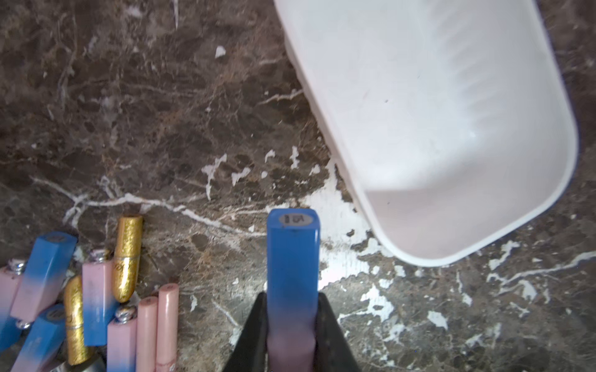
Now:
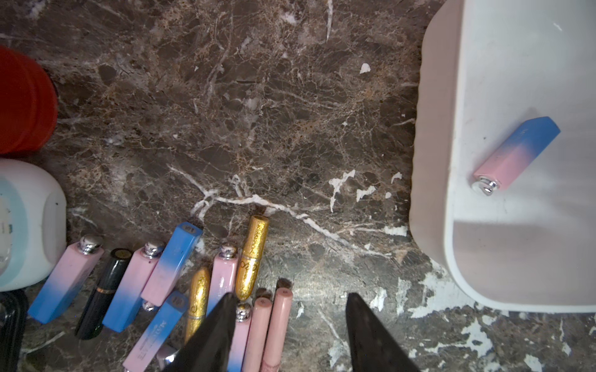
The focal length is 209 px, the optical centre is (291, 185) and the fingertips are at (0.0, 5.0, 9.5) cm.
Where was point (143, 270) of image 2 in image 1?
[9, 287]
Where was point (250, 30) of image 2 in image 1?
[95, 28]
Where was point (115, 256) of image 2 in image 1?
out of view
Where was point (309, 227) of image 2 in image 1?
[188, 218]
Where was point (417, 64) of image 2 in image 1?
[272, 41]
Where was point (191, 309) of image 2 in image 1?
[67, 320]
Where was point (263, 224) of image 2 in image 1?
[133, 221]
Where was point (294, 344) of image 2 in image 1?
[193, 338]
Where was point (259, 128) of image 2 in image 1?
[121, 125]
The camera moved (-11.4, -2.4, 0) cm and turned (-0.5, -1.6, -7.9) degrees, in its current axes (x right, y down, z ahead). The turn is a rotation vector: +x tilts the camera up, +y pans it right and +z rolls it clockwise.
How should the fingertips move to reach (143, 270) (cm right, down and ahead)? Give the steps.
Match in image 1: (9, 287)
Lens distortion: small
Corrected for the turn = (9, 287) rotated by (0.5, 1.6, 7.9) degrees = (15, 243)
Parallax in x = 15 - 143 = -128 px
Pixels from centre = 15 - 291 = -276 px
Depth = (focal length · move right - pixels from centre · move ahead) / parallax = (209 · (-11.4) - (-276) · 0) / (-128) = (-2382.6 - 0) / (-128) = -2382.6 / (-128) = 18.6 cm
Right of the camera ≈ -13.1 cm
Down from the camera ≈ 7.1 cm
Offset = (right, down, depth) - fingertips = (-13.1, 7.1, 18.6) - (0.0, 5.0, 9.5) = (-13.1, 2.1, 9.1) cm
Between the fingers? no
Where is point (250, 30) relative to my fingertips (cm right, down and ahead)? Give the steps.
Match in image 1: (95, 28)
Lens distortion: small
Corrected for the turn = (95, 28) rotated by (0.5, 1.6, 7.9) degrees = (127, 4)
Parallax in x = 127 - 250 = -123 px
Pixels from centre = 127 - 291 = -164 px
Depth = (focal length · move right - pixels from centre · move ahead) / parallax = (209 · (-11.4) - (-164) · 0) / (-123) = (-2382.6 - 0) / (-123) = -2382.6 / (-123) = 19.4 cm
Right of the camera ≈ -3.8 cm
Down from the camera ≈ -13.6 cm
Offset = (right, down, depth) - fingertips = (-3.8, -13.6, 19.4) - (0.0, 5.0, 9.5) = (-3.8, -18.6, 9.9) cm
Between the fingers? no
